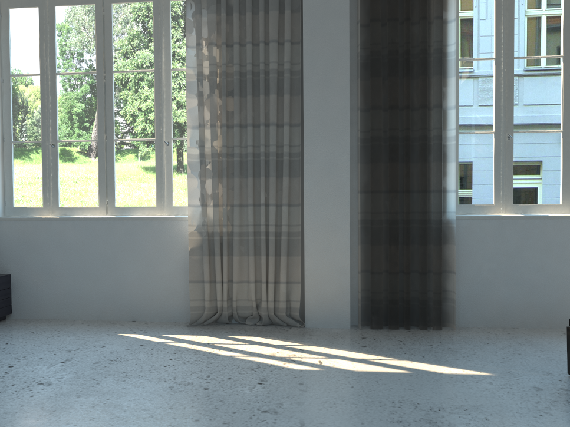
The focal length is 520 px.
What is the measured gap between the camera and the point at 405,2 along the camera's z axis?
4.16 m

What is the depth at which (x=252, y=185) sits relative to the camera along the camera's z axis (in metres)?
4.35

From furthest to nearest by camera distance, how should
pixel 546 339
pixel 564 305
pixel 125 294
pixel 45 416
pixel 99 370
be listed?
pixel 125 294 → pixel 564 305 → pixel 546 339 → pixel 99 370 → pixel 45 416

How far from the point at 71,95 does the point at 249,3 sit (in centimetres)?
180

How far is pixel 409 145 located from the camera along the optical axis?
164 inches

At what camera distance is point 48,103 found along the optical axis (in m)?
4.72

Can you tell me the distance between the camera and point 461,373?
3.16 meters

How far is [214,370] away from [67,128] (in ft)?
9.01

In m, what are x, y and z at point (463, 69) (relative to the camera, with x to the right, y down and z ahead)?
(1.48, -1.19, 4.35)

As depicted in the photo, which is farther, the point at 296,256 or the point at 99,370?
the point at 296,256

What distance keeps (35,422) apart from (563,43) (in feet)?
14.9

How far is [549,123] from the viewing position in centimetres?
428

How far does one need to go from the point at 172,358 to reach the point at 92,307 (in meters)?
1.49

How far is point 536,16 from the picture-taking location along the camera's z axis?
14.0ft

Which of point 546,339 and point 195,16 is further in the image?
point 195,16

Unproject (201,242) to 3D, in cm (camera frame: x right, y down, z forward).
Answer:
(-71, 25, 443)

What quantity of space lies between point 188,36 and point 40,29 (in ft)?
4.69

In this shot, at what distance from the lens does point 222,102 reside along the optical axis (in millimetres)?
4364

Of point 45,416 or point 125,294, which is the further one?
point 125,294

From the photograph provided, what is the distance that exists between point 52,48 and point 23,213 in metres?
1.52

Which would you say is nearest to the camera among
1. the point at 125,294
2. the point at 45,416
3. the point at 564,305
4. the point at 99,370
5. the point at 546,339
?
the point at 45,416

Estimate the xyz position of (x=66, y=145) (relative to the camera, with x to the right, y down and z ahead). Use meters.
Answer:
(-1.97, -0.62, 4.73)

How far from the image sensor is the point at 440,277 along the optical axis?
418 centimetres
